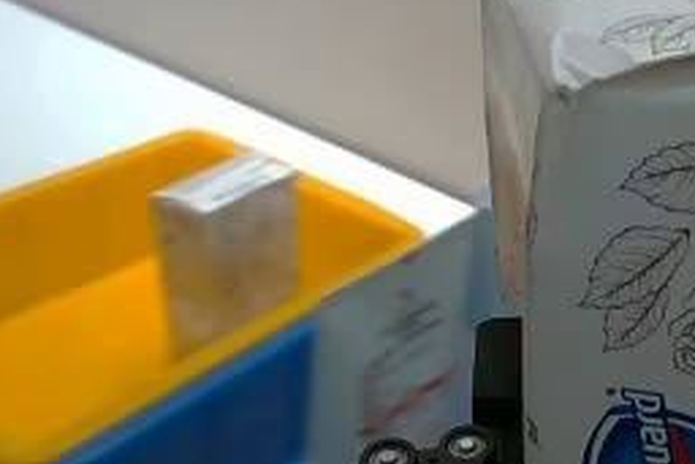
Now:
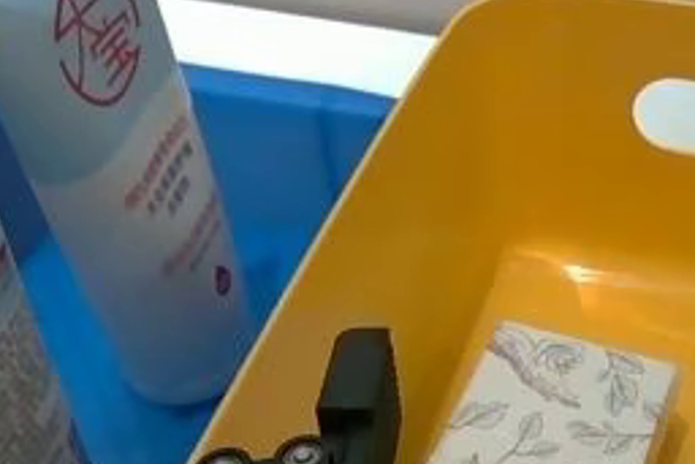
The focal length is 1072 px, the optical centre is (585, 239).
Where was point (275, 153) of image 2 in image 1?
hidden
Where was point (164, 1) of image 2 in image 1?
hidden
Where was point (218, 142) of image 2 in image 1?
hidden
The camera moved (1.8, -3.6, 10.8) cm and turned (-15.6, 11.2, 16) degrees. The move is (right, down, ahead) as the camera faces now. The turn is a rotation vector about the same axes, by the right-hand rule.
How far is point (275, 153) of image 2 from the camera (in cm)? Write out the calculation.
Match in image 1: hidden, so can't triangulate
Estimated depth ≈ 40.8 cm
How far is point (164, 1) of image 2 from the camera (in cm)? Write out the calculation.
Match in image 1: hidden, so can't triangulate
Estimated depth ≈ 56.7 cm
